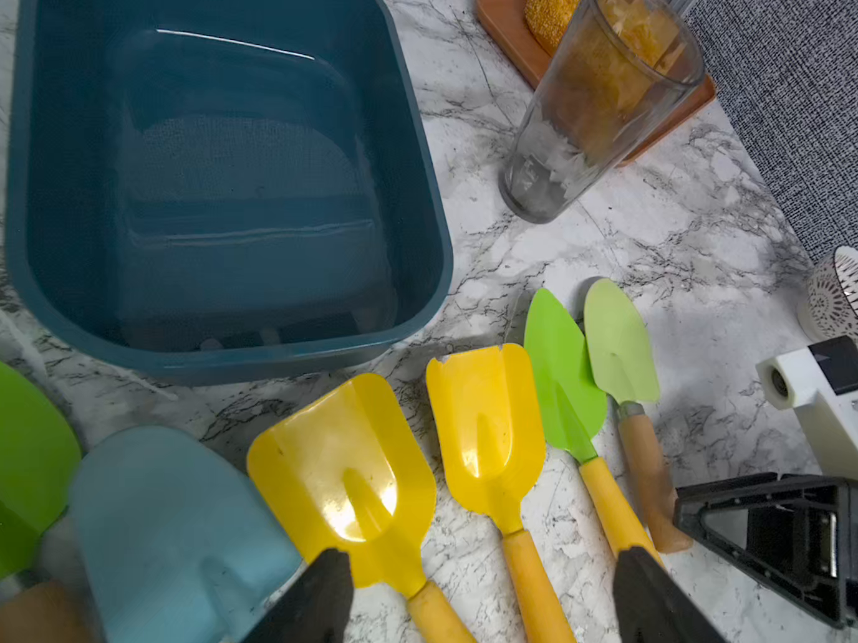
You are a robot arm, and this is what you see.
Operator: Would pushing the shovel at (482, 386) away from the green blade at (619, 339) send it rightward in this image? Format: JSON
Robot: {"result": "no"}
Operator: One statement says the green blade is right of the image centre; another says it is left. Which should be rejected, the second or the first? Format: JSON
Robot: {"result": "the second"}
